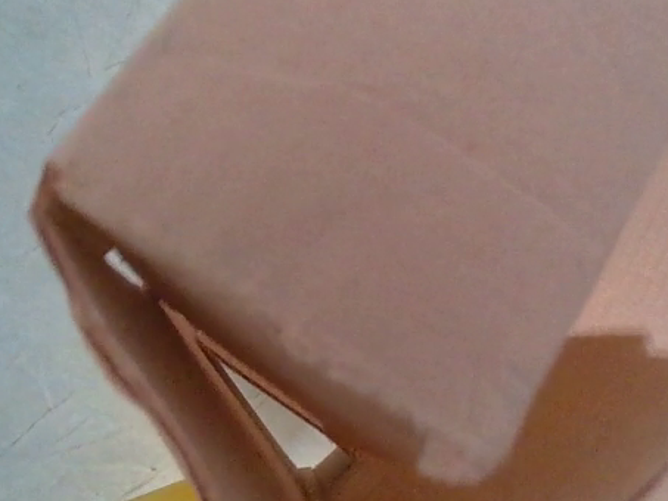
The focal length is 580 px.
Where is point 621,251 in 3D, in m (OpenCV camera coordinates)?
(0.085, 0.000, 0.171)

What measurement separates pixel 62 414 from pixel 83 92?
0.248 ft

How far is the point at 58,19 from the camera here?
0.457 feet

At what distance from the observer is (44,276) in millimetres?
131

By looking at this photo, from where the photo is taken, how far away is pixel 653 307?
0.561ft

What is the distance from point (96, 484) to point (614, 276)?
0.488ft

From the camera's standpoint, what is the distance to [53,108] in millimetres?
136

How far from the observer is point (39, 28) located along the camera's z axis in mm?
138

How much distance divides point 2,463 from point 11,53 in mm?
94

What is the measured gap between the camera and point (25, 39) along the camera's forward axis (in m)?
0.137

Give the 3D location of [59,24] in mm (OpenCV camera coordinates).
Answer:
(-66, -54, 139)

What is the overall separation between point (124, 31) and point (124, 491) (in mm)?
109

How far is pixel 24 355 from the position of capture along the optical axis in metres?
0.127

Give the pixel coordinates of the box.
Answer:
(425, 183)

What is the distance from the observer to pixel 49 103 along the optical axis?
0.446 ft
